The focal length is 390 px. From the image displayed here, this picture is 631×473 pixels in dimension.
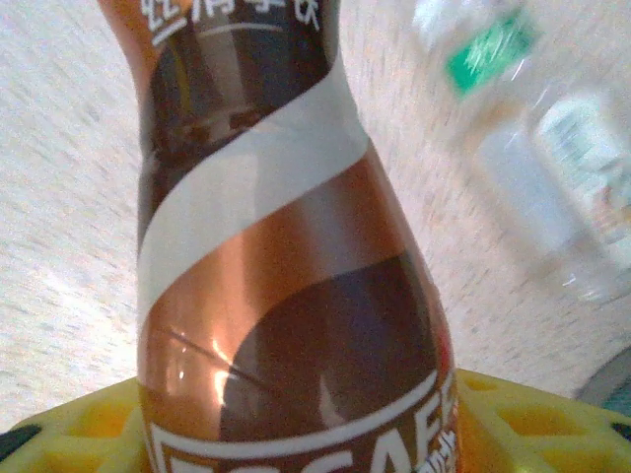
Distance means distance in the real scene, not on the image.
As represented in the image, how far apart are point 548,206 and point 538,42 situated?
110mm

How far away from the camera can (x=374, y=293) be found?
5.1cm

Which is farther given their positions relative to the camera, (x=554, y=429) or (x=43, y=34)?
(x=43, y=34)

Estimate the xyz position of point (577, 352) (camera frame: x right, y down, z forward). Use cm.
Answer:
(15.5, 6.7, 22.8)

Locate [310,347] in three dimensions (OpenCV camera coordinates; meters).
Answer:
(-0.001, 0.013, 0.048)

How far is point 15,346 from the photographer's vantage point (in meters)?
0.219

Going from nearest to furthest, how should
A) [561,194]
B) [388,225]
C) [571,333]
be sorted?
1. [388,225]
2. [561,194]
3. [571,333]

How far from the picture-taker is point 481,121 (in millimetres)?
215

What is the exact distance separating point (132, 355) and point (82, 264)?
0.194ft

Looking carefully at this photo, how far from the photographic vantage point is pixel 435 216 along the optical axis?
219 mm

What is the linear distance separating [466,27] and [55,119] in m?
0.215

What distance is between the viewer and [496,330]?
0.225m

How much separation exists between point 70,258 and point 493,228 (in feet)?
0.791

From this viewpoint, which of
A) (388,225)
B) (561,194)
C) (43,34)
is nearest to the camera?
(388,225)

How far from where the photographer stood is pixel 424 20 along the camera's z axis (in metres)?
0.176

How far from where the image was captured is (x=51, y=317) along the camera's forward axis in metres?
0.219

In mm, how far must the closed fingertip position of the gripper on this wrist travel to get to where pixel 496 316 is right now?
168

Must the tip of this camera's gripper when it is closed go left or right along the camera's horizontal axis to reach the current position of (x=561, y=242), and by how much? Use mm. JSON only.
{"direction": "right", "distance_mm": 105}

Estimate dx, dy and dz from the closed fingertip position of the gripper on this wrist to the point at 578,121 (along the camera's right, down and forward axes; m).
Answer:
(0.107, -0.084, 0.065)

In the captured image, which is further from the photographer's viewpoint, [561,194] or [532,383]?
[532,383]

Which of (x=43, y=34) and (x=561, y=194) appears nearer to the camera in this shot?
(x=561, y=194)

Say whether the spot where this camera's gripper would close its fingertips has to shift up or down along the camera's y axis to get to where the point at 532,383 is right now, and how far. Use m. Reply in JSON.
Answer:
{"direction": "down", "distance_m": 0.051}

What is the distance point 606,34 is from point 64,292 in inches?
13.28

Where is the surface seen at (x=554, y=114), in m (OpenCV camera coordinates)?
(0.098, -0.052, 0.157)

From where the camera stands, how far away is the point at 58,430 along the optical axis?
62 mm

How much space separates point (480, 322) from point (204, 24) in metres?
0.219

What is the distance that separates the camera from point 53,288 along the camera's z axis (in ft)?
0.713
